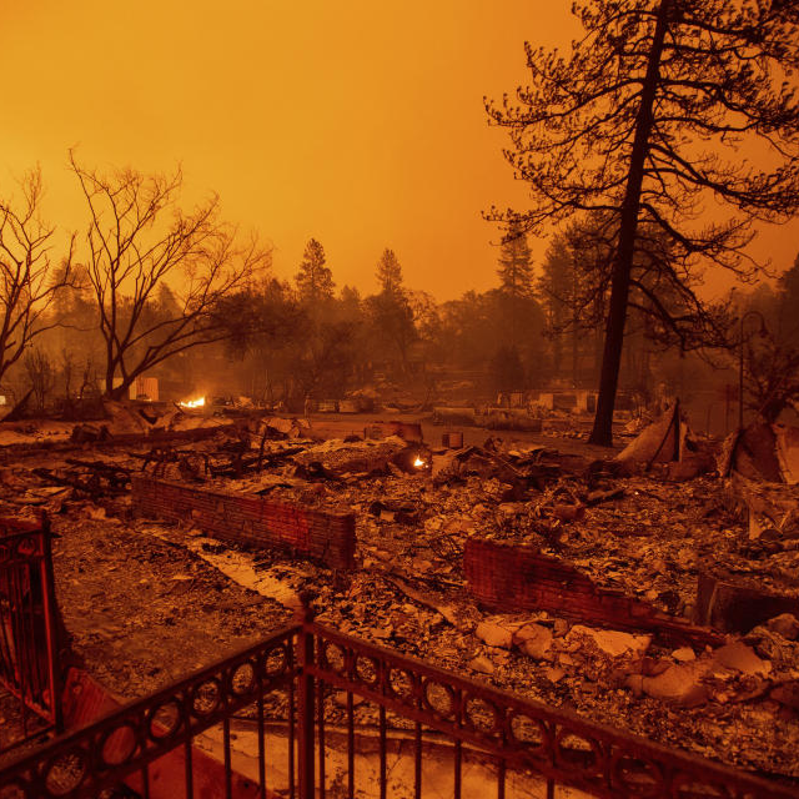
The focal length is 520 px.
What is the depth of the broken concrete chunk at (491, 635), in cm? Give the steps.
Edge pixels: (475, 629), (512, 639)
True size ≈ 36.4 cm
Apparent size = √((512 - 475)² + (639 - 629)²) = 38 px
Distance from the camera = focal length · true size / apparent size = 520 · 36.4 / 38 = 498.1 cm
